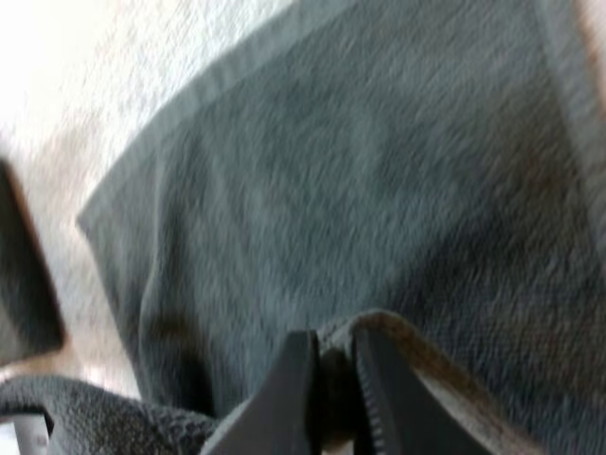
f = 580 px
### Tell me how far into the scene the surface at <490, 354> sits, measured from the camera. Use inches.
7.1 in

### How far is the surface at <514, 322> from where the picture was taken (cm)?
17.3 cm

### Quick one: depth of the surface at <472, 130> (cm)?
17.4 cm

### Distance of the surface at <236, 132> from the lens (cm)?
24.6 cm

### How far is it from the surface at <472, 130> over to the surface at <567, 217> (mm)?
38 mm

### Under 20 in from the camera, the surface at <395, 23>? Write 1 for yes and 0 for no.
1

